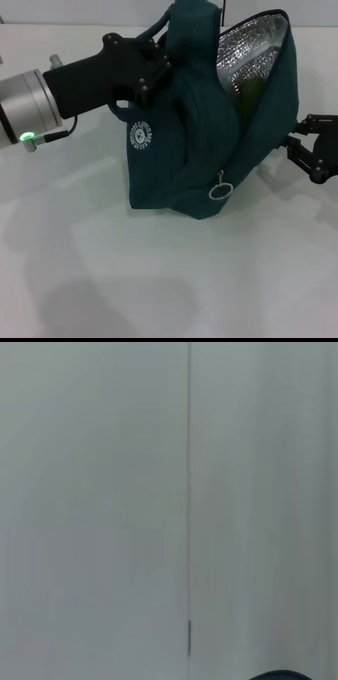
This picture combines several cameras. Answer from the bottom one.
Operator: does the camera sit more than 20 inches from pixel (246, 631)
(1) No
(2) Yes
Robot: (2) Yes
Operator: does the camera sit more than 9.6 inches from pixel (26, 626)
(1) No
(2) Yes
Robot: (2) Yes
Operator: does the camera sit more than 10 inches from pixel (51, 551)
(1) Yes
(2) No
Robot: (1) Yes
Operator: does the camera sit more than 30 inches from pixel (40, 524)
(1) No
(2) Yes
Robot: (1) No
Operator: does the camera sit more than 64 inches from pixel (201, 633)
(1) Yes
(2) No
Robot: (2) No
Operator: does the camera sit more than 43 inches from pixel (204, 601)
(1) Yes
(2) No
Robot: (2) No
